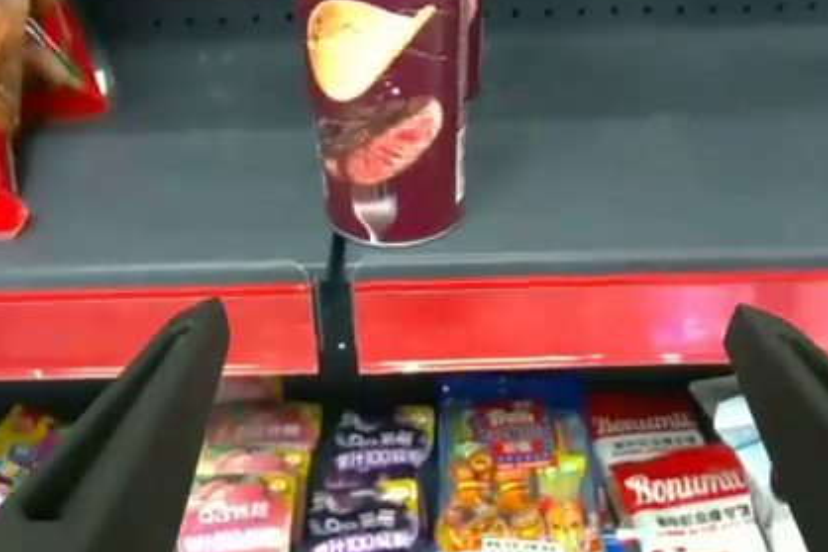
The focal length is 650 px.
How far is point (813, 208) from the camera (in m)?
0.305
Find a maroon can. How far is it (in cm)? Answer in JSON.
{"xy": [387, 34], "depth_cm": 22.7}
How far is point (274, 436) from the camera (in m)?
0.699
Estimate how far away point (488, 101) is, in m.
0.400
